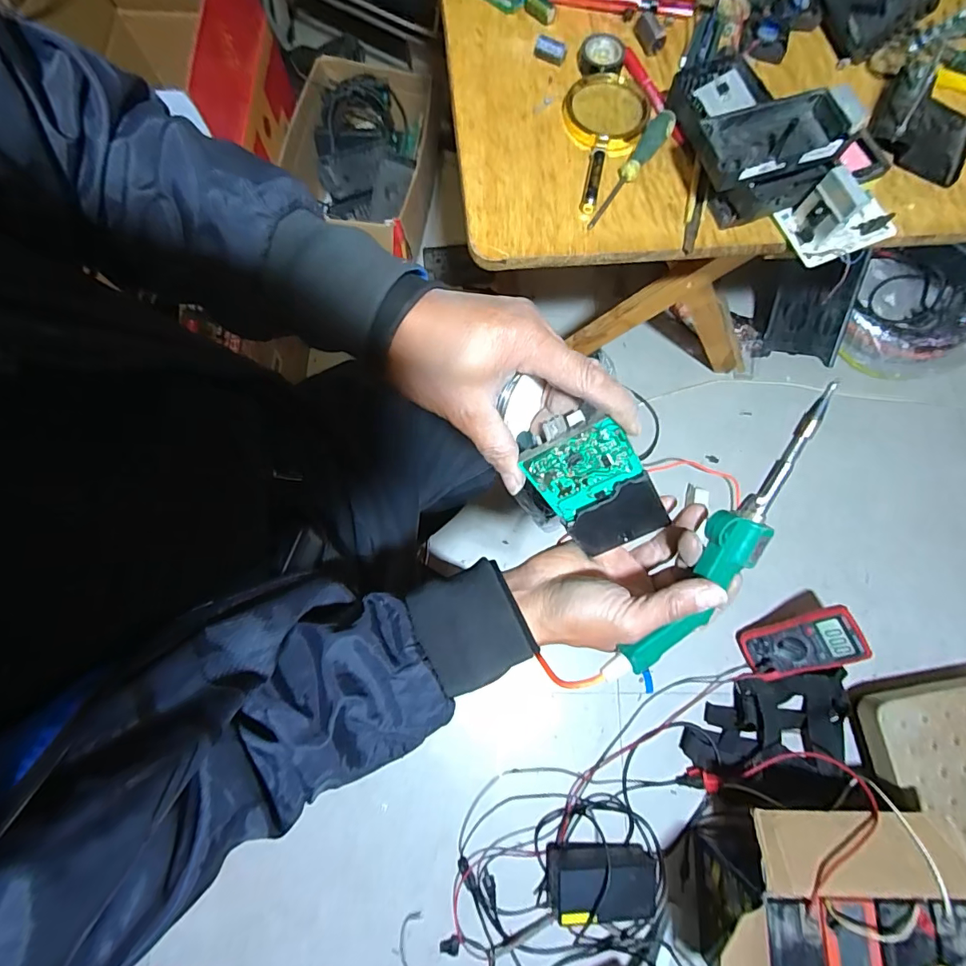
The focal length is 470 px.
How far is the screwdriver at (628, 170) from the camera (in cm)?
48.5
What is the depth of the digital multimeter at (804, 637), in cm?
85.0
